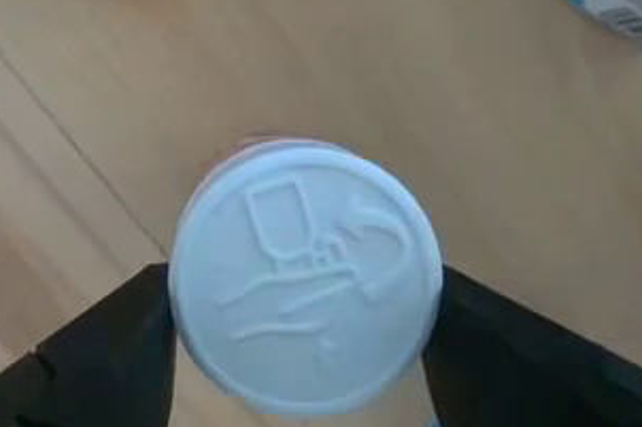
Does the white cap at pixel (x=302, y=262) have a width larger than 9 cm? True or false?
false
Quick one: depth of the white cap at pixel (x=302, y=262)?
9.4 cm
